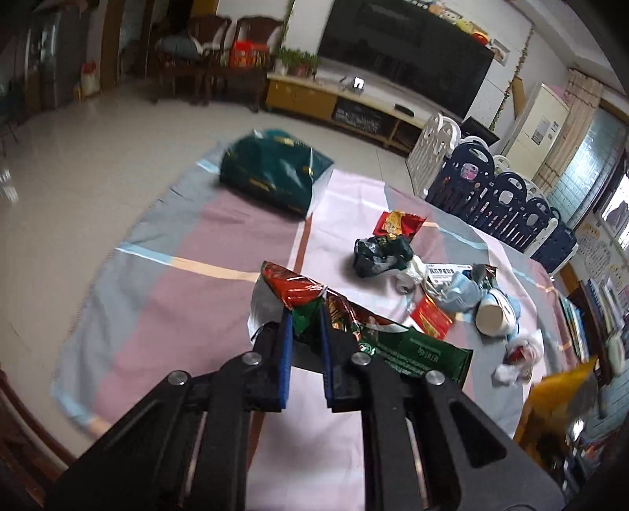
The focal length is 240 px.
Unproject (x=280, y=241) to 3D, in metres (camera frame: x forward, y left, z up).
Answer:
(0.307, 0.030, 0.015)

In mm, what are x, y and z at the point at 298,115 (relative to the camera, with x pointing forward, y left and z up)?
(2100, 63, 1339)

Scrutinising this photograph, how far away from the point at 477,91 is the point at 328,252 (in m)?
2.787

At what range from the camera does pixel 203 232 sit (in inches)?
11.12

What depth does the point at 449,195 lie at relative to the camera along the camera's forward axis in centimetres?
136.3

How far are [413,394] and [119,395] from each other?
0.225m

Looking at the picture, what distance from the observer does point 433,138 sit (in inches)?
57.87

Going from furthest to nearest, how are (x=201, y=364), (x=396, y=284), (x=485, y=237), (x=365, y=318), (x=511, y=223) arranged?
(x=511, y=223) → (x=485, y=237) → (x=396, y=284) → (x=201, y=364) → (x=365, y=318)

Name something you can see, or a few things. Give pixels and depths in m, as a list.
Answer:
- striped tablecloth [188, 298]: 0.223 m

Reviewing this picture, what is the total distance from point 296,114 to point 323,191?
6.967 feet

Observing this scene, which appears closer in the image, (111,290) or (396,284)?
(111,290)

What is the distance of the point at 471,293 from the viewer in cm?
26.7

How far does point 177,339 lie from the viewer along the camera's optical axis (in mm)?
193

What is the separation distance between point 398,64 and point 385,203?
2289 millimetres

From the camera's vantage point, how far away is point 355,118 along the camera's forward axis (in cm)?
191.5

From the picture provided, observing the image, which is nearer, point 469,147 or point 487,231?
point 469,147

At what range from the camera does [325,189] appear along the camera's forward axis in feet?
1.299

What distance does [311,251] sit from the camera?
0.308 metres
